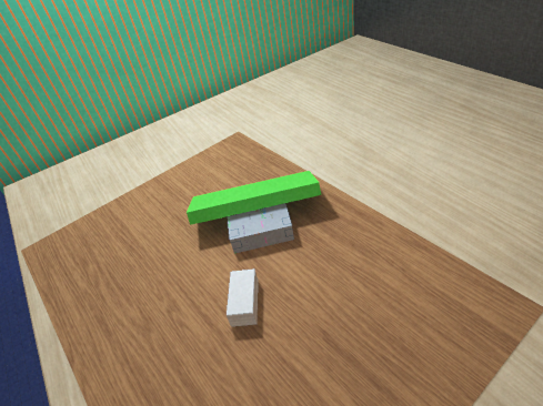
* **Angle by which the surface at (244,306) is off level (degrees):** 0 deg
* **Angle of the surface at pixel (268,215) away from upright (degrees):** 90 deg
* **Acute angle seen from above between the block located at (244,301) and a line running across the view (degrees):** 90 deg
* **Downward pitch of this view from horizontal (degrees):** 41 deg
